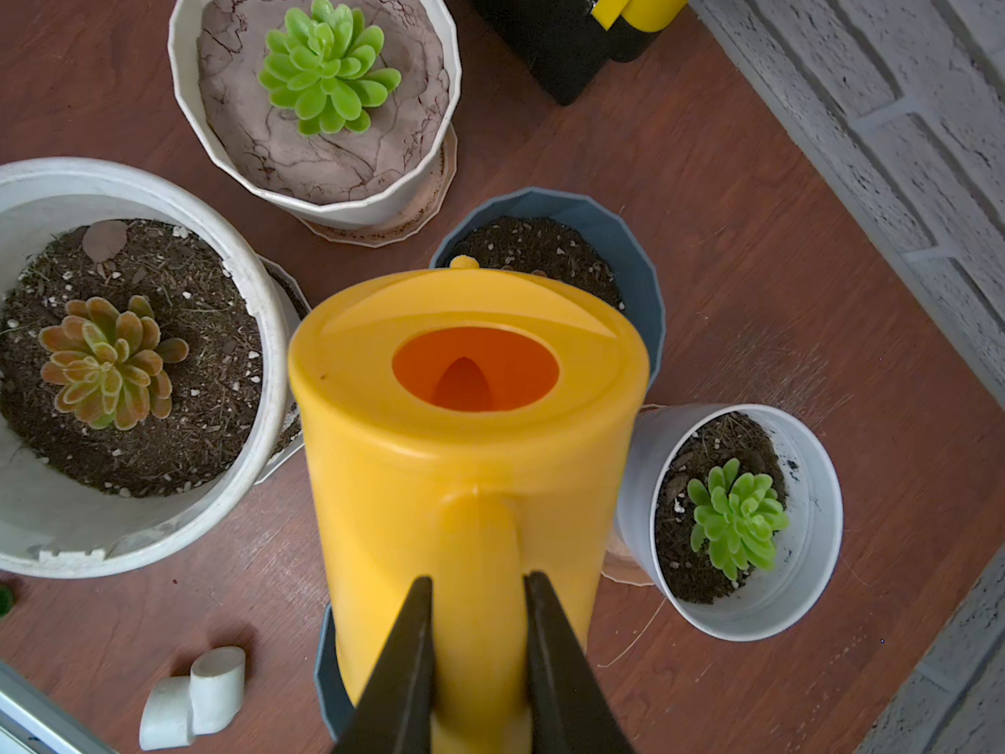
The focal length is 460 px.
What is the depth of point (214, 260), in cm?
24.6
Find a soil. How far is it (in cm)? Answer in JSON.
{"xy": [529, 245], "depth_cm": 28.1}
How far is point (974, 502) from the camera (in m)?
0.450
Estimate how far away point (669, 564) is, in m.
0.293
